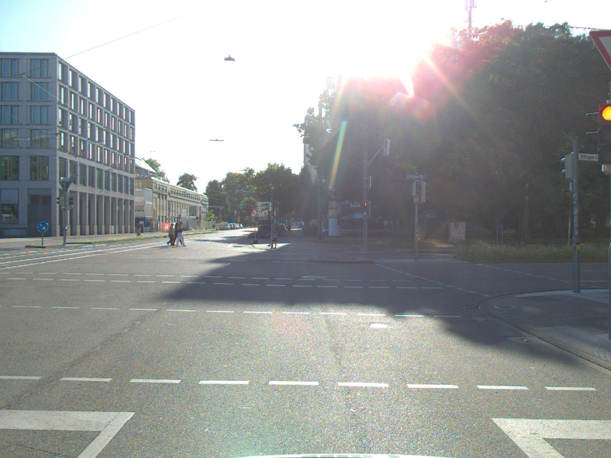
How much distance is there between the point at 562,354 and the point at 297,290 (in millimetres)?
8013

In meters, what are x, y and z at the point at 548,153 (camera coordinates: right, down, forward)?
(17.83, -5.28, 44.85)

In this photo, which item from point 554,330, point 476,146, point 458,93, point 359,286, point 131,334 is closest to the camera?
point 131,334

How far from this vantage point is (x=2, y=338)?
328 inches

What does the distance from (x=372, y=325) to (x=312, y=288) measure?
5698 mm

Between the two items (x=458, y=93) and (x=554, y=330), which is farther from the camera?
(x=458, y=93)

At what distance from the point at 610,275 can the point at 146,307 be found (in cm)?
1449

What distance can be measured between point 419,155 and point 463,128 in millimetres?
3453

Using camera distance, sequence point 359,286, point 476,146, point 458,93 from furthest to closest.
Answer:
point 458,93
point 476,146
point 359,286

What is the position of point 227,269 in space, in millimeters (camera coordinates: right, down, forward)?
(-2639, 1297, 20776)

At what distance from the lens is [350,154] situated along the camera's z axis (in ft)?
151

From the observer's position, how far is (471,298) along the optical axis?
1398 cm

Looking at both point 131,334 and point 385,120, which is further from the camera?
point 385,120

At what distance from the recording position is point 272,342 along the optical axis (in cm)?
836

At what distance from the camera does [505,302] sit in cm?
1306

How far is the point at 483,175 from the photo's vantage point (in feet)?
141

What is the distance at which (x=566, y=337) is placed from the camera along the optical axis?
905 centimetres

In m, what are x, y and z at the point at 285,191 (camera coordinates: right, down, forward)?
(-2.55, -4.46, 76.46)

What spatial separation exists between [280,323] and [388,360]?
2.83 meters

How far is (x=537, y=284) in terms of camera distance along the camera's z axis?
17101 millimetres

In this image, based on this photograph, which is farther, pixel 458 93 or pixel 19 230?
pixel 19 230

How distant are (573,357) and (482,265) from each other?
1545cm

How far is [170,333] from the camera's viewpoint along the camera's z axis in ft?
29.3
